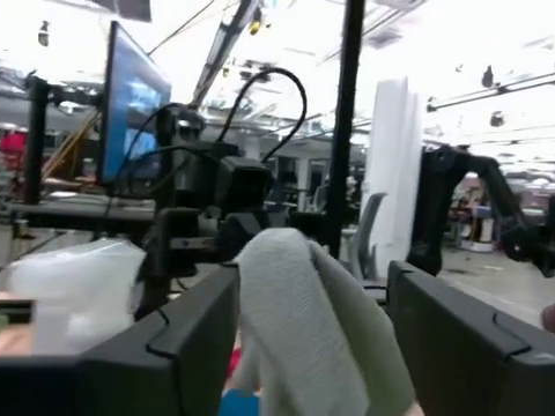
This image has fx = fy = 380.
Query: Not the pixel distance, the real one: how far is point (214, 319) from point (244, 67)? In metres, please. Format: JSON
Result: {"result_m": 5.236}
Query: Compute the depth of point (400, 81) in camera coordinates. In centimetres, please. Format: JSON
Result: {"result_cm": 342.3}
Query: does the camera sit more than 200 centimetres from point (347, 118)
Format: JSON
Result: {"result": false}
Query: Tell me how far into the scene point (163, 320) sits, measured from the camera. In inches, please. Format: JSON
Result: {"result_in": 2.7}
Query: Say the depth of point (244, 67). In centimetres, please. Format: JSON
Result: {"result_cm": 494.9}
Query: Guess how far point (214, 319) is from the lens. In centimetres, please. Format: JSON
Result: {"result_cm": 7.8}
